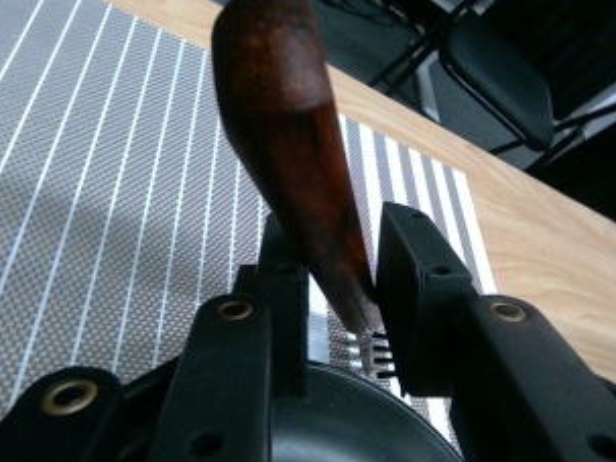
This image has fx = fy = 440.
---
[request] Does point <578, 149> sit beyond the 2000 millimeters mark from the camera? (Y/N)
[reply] N
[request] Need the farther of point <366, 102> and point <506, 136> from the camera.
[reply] point <506, 136>
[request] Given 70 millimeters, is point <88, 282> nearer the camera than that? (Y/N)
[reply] N
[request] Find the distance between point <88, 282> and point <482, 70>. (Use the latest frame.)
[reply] 1066 millimeters
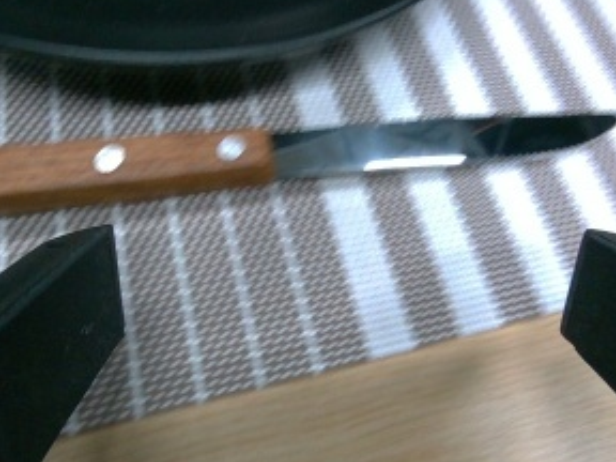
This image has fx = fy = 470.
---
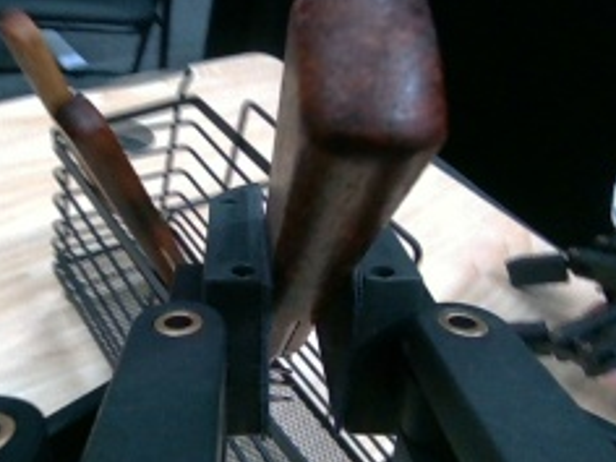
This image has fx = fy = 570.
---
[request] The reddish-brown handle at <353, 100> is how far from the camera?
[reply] 50 millimeters
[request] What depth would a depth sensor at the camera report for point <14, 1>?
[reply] 952 millimeters
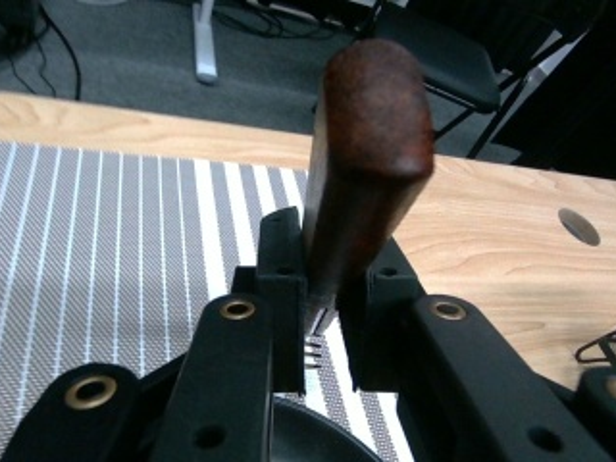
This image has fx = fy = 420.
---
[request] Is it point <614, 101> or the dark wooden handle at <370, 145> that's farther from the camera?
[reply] point <614, 101>
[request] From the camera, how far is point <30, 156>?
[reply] 249 millimeters
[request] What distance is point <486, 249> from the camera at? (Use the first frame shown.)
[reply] 310 millimeters
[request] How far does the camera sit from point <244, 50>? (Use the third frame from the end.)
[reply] 105 millimeters
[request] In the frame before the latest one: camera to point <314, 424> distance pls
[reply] 314 millimeters
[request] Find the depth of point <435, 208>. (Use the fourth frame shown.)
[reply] 377 millimeters
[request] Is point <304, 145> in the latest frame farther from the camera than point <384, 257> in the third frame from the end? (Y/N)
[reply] Y
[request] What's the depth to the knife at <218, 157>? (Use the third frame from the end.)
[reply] 108 millimeters
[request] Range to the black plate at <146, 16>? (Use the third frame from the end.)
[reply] 115 millimeters
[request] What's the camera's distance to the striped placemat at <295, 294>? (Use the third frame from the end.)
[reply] 108 millimeters
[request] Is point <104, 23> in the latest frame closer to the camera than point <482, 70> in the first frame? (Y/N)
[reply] N
